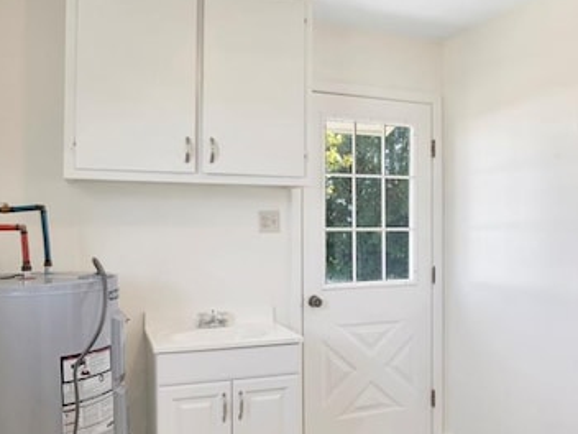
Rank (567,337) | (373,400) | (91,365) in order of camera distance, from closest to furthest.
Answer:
(91,365) < (567,337) < (373,400)

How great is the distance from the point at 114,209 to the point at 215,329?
2.39 ft

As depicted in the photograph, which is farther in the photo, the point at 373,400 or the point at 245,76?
the point at 373,400

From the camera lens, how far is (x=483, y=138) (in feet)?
10.1

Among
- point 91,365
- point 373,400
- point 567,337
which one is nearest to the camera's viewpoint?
point 91,365

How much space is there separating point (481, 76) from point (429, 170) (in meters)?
0.61

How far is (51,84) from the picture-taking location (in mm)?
2778

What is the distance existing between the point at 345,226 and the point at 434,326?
32.2 inches

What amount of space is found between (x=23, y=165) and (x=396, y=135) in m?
1.91

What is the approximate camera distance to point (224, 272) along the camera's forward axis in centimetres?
302

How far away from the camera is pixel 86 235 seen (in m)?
2.80

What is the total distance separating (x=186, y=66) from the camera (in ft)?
8.55

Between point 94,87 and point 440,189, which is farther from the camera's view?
point 440,189

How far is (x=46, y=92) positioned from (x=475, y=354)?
250 centimetres

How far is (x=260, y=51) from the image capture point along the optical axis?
2.71 metres

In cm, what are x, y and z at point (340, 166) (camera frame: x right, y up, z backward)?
(29, 28, -327)

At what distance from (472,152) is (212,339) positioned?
5.58 feet

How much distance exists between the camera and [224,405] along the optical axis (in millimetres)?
2561

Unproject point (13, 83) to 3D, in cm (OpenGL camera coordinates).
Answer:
(-119, 59, -273)

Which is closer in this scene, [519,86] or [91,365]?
[91,365]

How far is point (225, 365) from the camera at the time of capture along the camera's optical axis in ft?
8.42

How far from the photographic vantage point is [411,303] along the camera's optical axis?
337 centimetres

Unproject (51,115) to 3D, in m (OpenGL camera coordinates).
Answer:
(-1.05, 0.45, -2.78)
